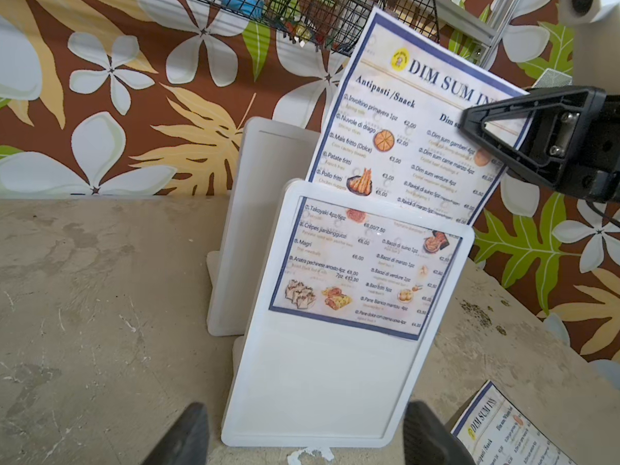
- Does the end effector need a leftward or rightward shift to align with the menu at (366, 265)?
- Right
- Is the gripper more to the left than the menus at (394, 152) is? True or false?
- True
- After a 5 in push forward along its pointing axis, is the end effector still shy of the menus at (394, 152)? True or false?
- True
